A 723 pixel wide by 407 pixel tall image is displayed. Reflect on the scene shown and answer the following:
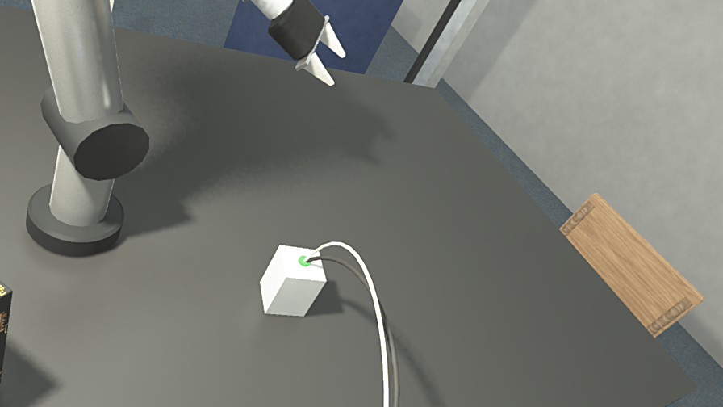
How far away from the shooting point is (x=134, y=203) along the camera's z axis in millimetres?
807

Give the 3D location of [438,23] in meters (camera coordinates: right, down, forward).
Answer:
(0.381, -0.887, 2.654)

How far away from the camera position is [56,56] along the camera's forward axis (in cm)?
52.4

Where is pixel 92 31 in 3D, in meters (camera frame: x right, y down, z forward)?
(-0.256, -0.163, 0.511)

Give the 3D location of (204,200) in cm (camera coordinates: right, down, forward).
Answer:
(-25.7, -0.5, 88.0)

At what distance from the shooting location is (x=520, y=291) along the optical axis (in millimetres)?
1109

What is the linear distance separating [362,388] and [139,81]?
71.5 cm

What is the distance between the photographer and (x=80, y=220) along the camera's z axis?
2.242 feet

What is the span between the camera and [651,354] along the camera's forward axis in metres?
1.163

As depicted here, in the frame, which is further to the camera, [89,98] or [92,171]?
[92,171]

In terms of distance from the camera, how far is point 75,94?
1.826ft

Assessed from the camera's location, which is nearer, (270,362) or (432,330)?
(270,362)

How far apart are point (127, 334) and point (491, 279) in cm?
70.6

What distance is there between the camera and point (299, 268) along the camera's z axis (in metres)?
0.741

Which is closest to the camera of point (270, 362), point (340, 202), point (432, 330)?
point (270, 362)

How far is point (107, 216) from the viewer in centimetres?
72.2

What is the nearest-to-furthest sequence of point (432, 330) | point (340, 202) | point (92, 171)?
point (92, 171) < point (432, 330) < point (340, 202)

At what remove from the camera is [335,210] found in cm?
102.3

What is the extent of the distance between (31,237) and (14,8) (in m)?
0.593

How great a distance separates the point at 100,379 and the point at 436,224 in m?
0.732

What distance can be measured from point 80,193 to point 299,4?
0.400 m

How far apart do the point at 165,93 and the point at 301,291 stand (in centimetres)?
54.1
